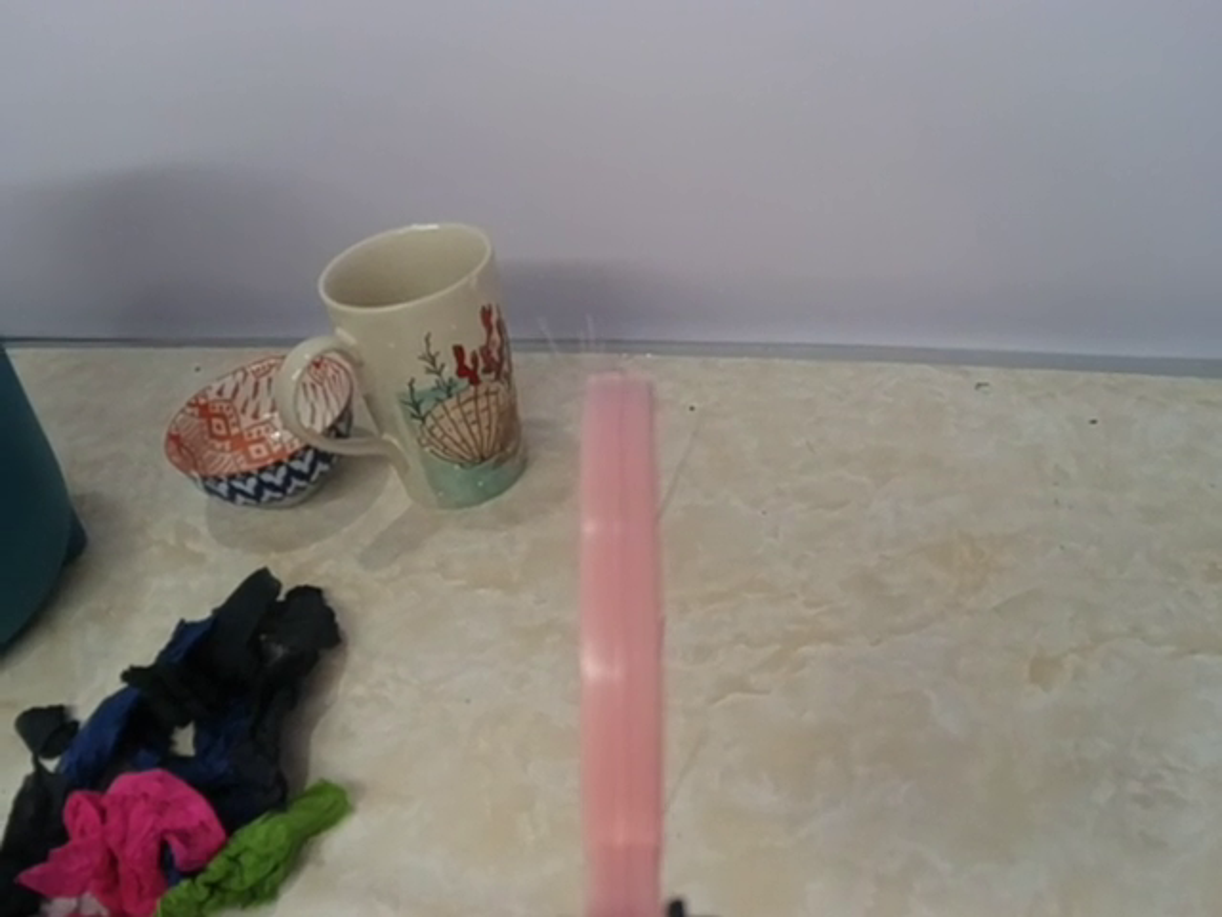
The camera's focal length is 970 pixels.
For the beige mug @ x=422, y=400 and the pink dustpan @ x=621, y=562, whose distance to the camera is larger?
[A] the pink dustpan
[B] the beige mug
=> [B] the beige mug
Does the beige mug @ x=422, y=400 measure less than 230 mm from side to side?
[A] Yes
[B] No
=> [A] Yes
